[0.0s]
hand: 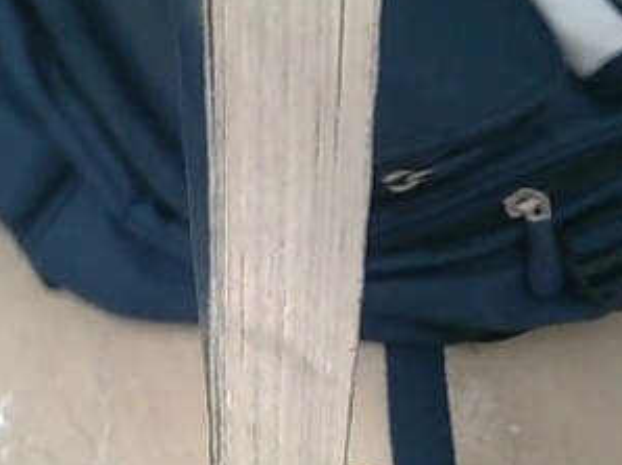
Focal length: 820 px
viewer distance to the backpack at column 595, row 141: 32.0 cm
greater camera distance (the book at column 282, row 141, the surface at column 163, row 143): The surface at column 163, row 143
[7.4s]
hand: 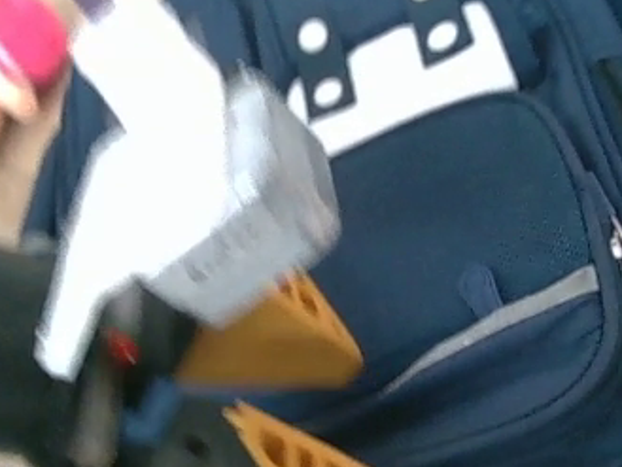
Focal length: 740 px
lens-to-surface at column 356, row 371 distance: 23.6 cm
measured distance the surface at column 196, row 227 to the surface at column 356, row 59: 23.5 cm
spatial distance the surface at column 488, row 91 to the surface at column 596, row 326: 11.4 cm
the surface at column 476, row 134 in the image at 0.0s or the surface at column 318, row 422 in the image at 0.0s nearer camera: The surface at column 318, row 422 in the image at 0.0s
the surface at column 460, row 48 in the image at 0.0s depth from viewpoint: 32.4 cm
